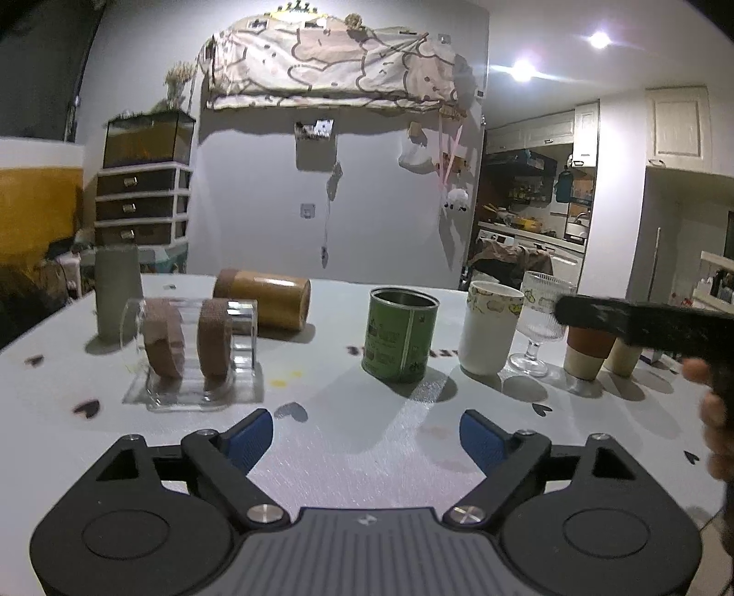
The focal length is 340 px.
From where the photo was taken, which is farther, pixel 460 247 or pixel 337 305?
pixel 460 247

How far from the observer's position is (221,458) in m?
0.082

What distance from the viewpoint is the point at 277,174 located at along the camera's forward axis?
1.150m

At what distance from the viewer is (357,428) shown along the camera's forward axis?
27.5 centimetres

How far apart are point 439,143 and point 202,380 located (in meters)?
1.261

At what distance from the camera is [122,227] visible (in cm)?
90.7

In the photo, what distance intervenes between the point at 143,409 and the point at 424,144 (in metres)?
1.300

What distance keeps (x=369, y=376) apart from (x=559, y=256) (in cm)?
232.6

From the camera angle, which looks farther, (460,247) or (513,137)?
(513,137)

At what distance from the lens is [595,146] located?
5.310 feet

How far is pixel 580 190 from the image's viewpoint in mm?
1971

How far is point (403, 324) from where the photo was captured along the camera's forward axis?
0.331 m

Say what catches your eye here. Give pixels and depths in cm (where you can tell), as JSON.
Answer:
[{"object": "wooden cup", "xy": [261, 298]}, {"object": "ribbed stemmed glass", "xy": [543, 330]}, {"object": "green metal cup", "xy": [400, 340], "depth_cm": 33.8}, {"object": "white patterned cup", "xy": [488, 332], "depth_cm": 35.9}, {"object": "white table", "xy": [348, 440], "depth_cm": 25.9}, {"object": "grey cylinder", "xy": [117, 293], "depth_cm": 33.7}]

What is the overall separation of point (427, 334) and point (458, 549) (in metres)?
0.306

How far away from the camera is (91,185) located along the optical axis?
0.983 m

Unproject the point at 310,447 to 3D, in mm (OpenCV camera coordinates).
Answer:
(-41, 84, 246)

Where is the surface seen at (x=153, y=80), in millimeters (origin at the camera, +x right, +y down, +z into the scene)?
(-845, -1018, 879)

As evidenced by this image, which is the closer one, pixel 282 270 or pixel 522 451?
pixel 522 451
